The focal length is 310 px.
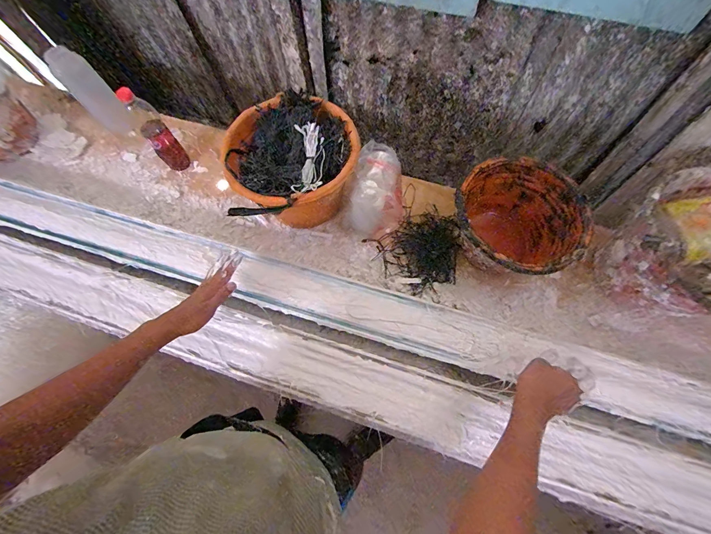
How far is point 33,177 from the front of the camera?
88.2 centimetres

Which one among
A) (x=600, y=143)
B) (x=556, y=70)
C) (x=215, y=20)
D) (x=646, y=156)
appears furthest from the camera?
(x=215, y=20)

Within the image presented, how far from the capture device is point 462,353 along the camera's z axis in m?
0.633

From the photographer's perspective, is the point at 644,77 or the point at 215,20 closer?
the point at 644,77

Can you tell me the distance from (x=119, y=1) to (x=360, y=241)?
1475 mm

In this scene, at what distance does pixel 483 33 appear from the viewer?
2.944 feet

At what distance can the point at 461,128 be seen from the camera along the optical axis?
1206mm

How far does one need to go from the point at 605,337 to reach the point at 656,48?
2.503 ft

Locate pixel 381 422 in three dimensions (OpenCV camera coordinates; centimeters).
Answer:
(4.9, 29.7, 60.1)

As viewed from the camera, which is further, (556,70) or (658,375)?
(556,70)

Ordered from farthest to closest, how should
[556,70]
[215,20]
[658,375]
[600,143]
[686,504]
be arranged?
1. [215,20]
2. [600,143]
3. [556,70]
4. [658,375]
5. [686,504]

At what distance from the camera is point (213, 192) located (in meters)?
0.836

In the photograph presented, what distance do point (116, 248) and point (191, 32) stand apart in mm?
1143

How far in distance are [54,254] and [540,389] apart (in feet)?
3.403

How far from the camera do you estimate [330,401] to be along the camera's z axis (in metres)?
0.615

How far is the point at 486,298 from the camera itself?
73.8 centimetres

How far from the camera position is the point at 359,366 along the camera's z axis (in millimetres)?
636

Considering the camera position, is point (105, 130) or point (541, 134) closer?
point (105, 130)

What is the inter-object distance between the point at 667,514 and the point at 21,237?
143.3 centimetres

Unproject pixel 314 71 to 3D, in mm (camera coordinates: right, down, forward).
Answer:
(-152, -725, 1163)

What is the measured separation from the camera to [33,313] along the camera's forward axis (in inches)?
63.42

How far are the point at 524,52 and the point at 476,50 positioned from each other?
0.451ft

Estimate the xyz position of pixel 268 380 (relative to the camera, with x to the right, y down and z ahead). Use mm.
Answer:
(-175, 227, 628)
